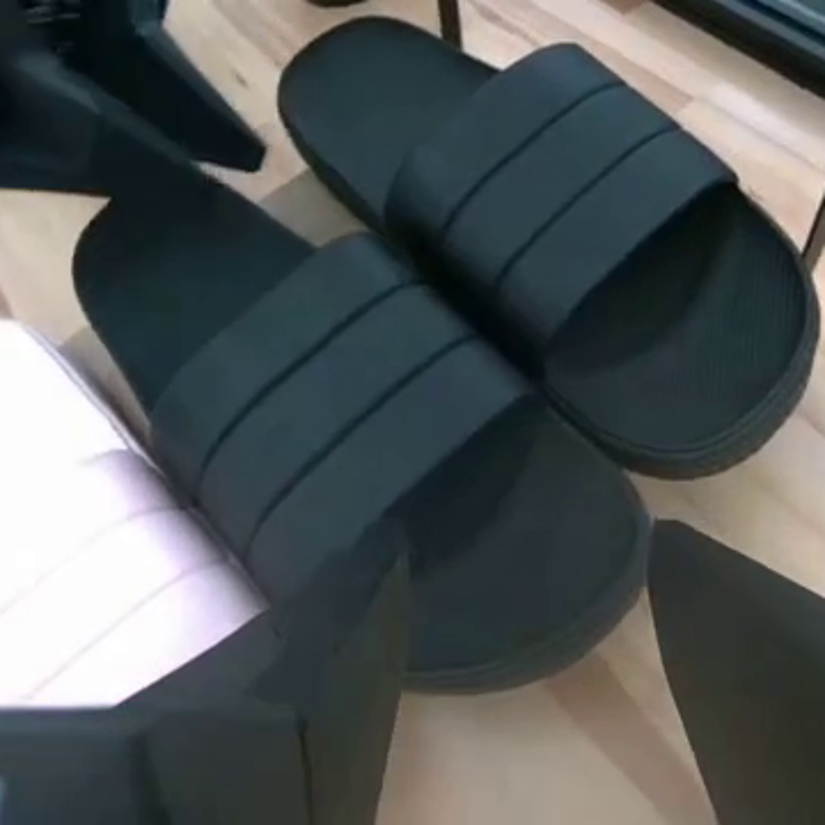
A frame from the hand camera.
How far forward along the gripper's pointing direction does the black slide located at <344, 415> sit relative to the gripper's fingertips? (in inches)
3.6

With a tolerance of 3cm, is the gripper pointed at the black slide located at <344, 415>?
no

